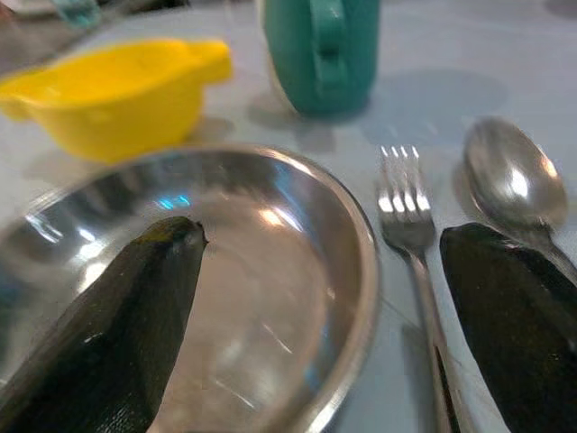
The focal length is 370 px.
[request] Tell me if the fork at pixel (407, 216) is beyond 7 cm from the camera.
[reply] Yes
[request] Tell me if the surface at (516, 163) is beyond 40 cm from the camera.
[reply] No
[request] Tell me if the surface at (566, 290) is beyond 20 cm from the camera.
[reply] No
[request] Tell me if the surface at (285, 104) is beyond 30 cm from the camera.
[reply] No
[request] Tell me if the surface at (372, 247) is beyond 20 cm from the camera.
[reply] No
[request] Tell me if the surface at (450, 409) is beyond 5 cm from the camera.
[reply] Yes
